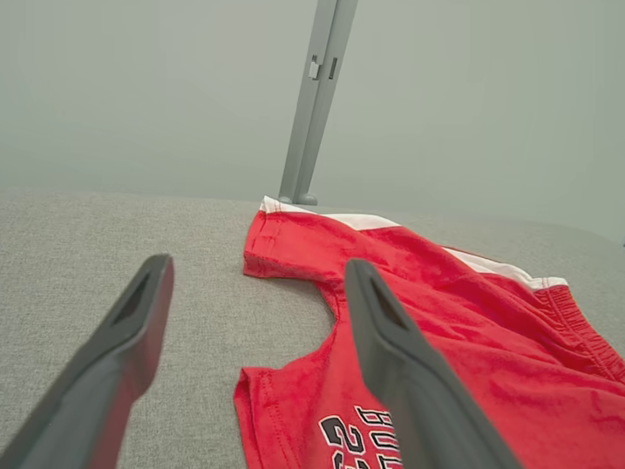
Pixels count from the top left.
What's the additional depth of the spot at (394, 193) compared with the spot at (172, 50)?
Options: 27.6 centimeters | 57.0 centimeters | 13.3 centimeters | 6.5 centimeters
=> 27.6 centimeters
What's the additional depth of the spot at (89, 7) compared with the spot at (119, 260)?
Options: 24.8 centimeters | 50.1 centimeters | 12.2 centimeters | 6.1 centimeters
=> 24.8 centimeters
What's the additional depth of the spot at (599, 272) compared with the spot at (329, 221)?
Options: 56.2 centimeters | 5.3 centimeters | 25.5 centimeters | 11.6 centimeters
=> 11.6 centimeters
Camera-to-spot at (38, 185) range?
Options: 14.5 centimeters | 30.8 centimeters | 6.8 centimeters | 65.5 centimeters
=> 65.5 centimeters
